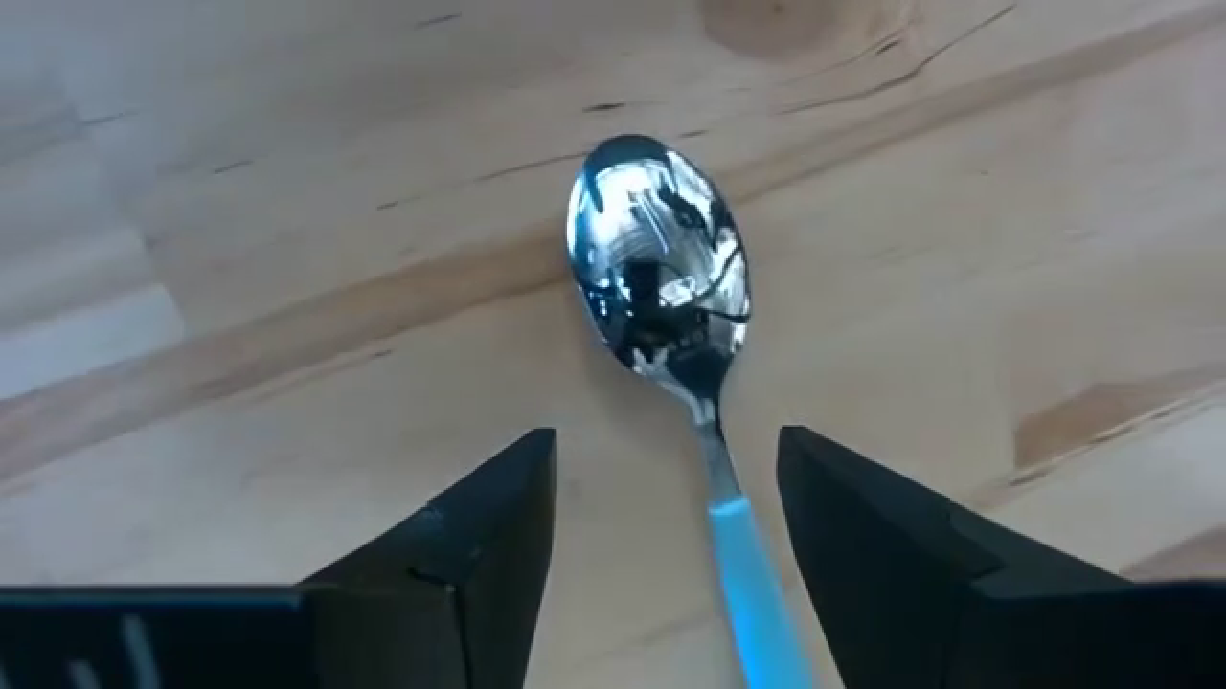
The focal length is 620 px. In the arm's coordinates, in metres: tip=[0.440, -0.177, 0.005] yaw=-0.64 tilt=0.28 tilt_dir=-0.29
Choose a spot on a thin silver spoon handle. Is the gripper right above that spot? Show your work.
Thin silver spoon handle: pixel (772, 647)
Where the gripper would land: (659, 440)
Gap right in the image ≈ 0.025 m
Gap up in the image ≈ -0.049 m
Image right, in the arm's axes = (cos(yaw), sin(yaw)) = (cos(-0.64), sin(-0.64)) = (0.802, -0.597)
Image up, in the arm's axes = (-sin(yaw), cos(yaw)) = (0.597, 0.802)
Move = gap right × image right + gap up × image up = 0.025 × (0.802, -0.597) + (-0.049) × (0.597, 0.802) = (-0.009, -0.054) m
Target = tip + move = (0.440, -0.177) + (-0.009, -0.054) = (0.431, -0.231) m
Length of the move = √((-0.009)² + (-0.054)²) = 0.055 m
Lined up (within 0.02 m)? 0.055 ≥ 0.02, so no
